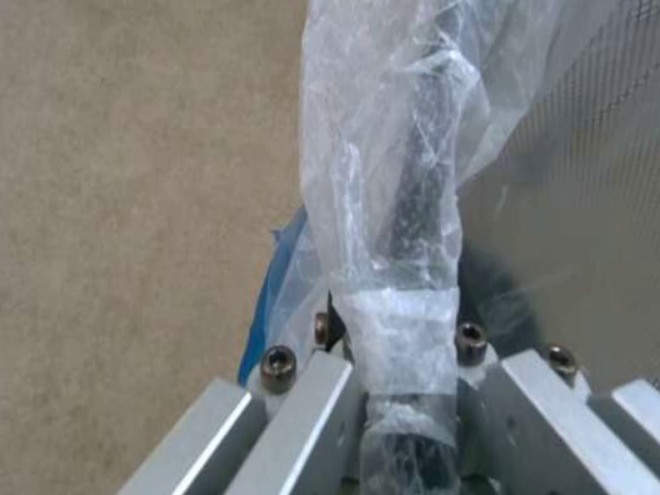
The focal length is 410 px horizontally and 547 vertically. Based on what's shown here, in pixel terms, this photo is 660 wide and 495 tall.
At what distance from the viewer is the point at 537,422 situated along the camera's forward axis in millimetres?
75

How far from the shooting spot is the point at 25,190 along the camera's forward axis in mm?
505

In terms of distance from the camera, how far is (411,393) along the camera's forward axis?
9.1cm

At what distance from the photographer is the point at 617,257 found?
0.677 ft

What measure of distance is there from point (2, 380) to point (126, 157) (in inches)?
8.88

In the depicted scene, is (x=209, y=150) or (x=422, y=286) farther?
(x=209, y=150)

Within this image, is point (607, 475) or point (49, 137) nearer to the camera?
point (607, 475)

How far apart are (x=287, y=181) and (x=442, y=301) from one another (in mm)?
446

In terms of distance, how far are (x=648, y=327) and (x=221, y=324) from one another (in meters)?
0.381

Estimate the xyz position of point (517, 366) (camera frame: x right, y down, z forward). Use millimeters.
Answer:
(40, 19, 84)

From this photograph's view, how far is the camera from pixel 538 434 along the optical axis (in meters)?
0.075

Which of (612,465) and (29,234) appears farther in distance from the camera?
(29,234)

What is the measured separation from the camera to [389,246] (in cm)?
10.0

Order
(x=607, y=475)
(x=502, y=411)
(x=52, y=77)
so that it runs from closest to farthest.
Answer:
(x=607, y=475) < (x=502, y=411) < (x=52, y=77)

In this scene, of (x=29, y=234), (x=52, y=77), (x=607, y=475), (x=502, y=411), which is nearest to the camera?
(x=607, y=475)

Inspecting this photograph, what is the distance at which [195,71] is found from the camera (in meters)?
0.593

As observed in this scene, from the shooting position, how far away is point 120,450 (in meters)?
0.401

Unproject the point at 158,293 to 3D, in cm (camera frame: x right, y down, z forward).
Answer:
(-18.8, 3.9, 46.3)

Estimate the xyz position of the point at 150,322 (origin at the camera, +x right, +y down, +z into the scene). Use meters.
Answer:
(-0.192, 0.060, 0.450)

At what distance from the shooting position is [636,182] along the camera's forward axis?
7.57 inches

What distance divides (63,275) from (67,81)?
230 millimetres

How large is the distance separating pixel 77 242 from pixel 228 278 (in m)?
0.178

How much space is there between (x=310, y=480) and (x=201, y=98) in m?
0.561
